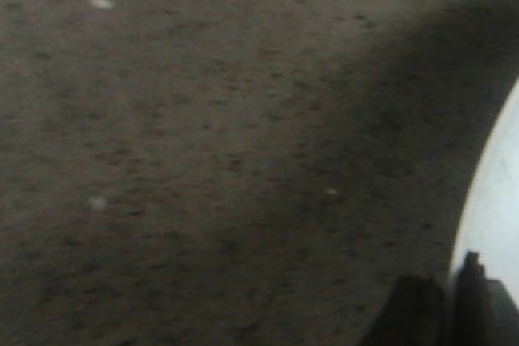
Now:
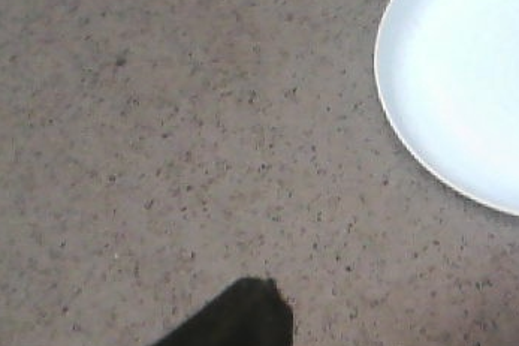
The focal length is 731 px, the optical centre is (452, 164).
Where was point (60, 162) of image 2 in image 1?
out of view
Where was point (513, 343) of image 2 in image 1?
out of view
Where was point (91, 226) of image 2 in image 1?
out of view
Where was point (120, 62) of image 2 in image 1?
out of view
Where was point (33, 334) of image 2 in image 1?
out of view
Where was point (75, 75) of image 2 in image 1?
out of view
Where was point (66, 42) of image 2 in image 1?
out of view
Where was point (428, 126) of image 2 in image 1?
out of view
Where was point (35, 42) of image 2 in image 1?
out of view
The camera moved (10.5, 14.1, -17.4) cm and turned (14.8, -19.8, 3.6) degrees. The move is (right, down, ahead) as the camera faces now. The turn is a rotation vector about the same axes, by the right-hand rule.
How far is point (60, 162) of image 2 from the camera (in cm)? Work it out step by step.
Match in image 1: out of view, so can't triangulate
Depth by eye ~ 35.4 cm
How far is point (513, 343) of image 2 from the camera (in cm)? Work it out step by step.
Match in image 1: out of view, so can't triangulate
Depth by eye ~ 30.8 cm
